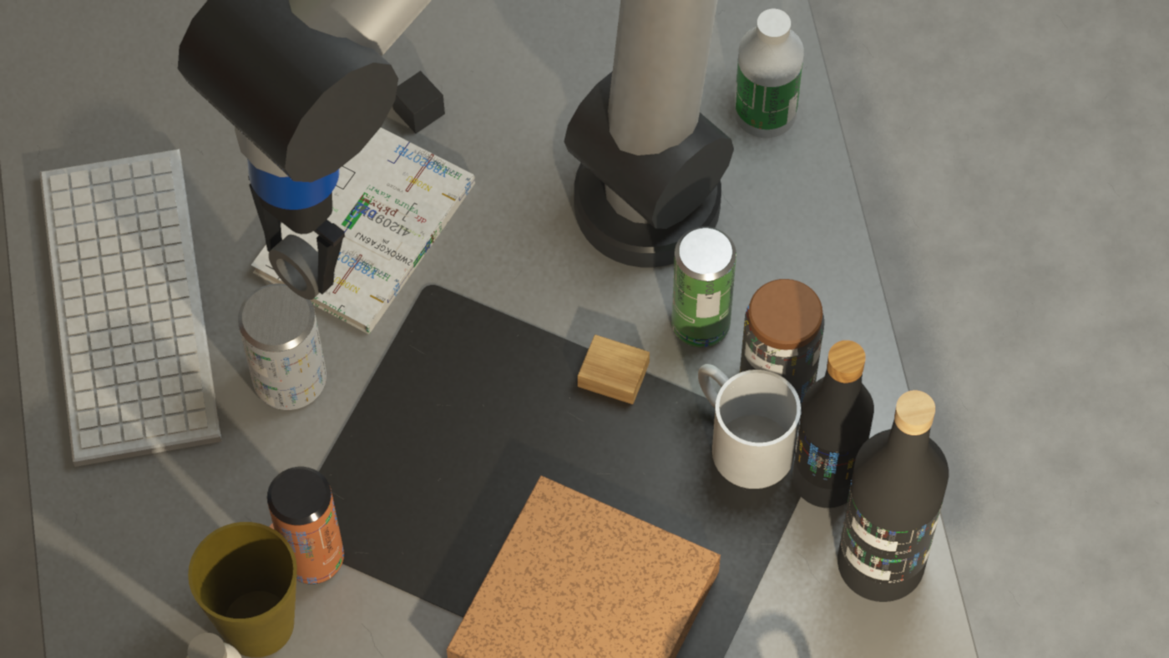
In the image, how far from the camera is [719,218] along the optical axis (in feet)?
8.450

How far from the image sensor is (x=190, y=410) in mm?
2470

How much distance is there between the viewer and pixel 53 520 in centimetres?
243.9

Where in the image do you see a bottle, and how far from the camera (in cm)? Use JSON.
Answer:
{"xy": [893, 504], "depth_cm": 222.9}

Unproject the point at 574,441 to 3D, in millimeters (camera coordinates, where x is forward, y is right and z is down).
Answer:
(2469, -9, 99)

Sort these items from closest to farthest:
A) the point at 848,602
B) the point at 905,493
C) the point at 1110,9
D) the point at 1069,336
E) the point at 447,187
the point at 905,493 < the point at 848,602 < the point at 447,187 < the point at 1069,336 < the point at 1110,9

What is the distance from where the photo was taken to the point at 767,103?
2561 mm

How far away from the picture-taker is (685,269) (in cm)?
240.0

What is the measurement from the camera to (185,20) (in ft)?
8.794

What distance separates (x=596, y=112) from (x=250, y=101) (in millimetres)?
631

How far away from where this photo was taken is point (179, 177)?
8.474 ft

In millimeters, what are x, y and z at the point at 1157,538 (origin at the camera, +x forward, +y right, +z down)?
(3102, 635, 232)

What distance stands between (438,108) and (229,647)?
599 mm

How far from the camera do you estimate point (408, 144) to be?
2.597m

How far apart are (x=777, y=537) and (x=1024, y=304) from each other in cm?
90.8

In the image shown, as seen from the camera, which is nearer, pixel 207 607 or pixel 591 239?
pixel 207 607

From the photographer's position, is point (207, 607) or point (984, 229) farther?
point (984, 229)

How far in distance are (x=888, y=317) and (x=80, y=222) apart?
740 mm
